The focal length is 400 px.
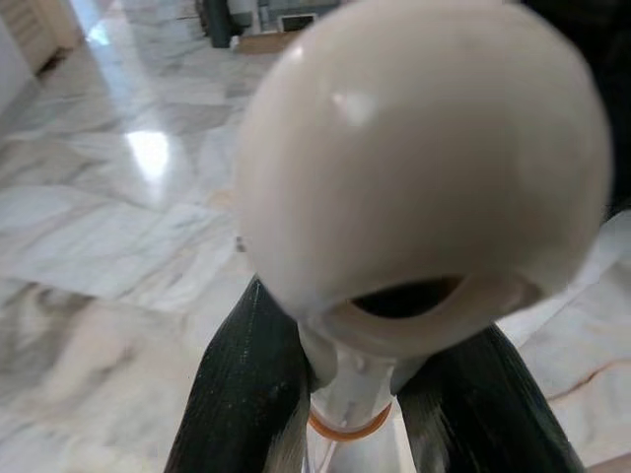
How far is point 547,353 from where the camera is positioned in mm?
862

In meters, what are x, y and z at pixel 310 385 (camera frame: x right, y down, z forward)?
(-0.002, 0.027, 0.071)

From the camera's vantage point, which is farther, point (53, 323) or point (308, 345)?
point (53, 323)

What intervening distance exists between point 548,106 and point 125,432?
3.121ft

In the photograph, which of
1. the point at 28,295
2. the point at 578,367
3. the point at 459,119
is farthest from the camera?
the point at 28,295

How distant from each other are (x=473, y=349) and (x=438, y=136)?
0.124ft

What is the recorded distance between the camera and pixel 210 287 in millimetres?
1035

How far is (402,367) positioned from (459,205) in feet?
0.10

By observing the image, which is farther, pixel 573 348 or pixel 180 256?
pixel 180 256

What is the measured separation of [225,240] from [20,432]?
0.62 metres

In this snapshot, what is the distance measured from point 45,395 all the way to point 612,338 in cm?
124.0

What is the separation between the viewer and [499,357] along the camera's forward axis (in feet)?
0.22

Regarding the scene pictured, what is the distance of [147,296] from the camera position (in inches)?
40.25

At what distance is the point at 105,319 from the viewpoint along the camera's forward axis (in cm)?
97.3

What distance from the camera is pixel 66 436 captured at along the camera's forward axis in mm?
800

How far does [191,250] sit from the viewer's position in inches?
44.87

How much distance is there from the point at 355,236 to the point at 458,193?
1.4 centimetres

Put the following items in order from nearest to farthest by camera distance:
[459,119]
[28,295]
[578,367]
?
1. [459,119]
2. [578,367]
3. [28,295]

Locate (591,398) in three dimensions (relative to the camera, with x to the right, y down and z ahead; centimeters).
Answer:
(54.8, 32.9, 80.2)

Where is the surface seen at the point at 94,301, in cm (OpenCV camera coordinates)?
(-57.7, 16.8, 101.7)

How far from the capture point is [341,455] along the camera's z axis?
73.1cm

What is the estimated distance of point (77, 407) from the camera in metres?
0.83

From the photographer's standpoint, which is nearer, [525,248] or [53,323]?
[525,248]
